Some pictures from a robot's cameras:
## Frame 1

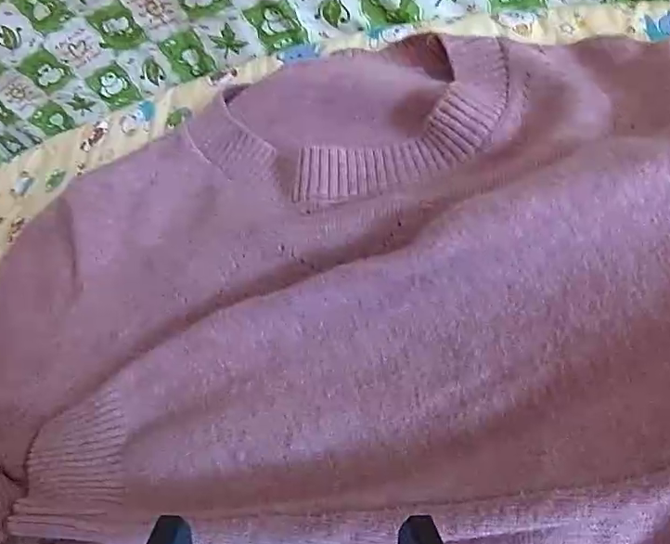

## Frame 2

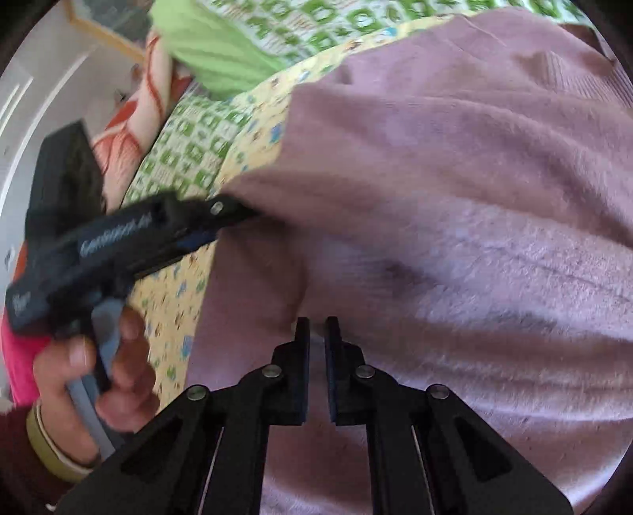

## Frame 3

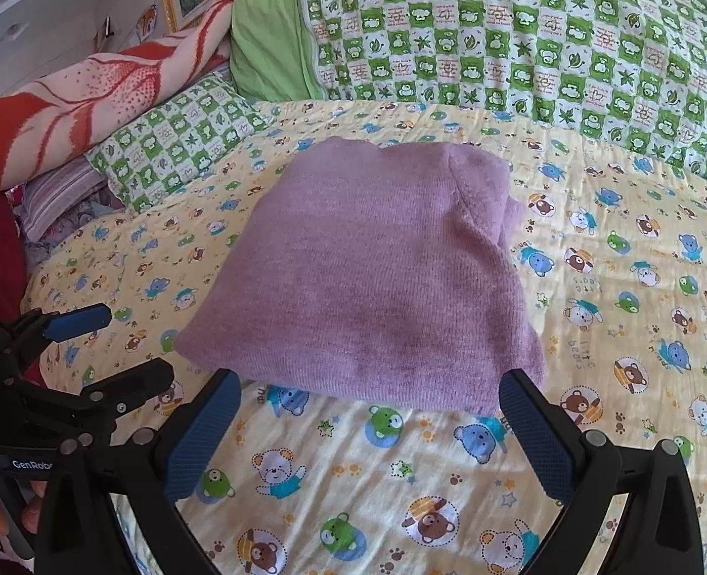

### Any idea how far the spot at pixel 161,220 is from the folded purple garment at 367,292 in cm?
43.6 cm

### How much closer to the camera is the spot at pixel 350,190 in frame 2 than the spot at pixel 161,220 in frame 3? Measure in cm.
32.0 cm

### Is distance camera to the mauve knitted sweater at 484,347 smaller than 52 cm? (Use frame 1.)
yes

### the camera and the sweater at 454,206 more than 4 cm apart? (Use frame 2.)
yes

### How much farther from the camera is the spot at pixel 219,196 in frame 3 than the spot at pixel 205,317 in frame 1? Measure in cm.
18.7 cm

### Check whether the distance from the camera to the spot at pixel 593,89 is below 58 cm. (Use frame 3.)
yes

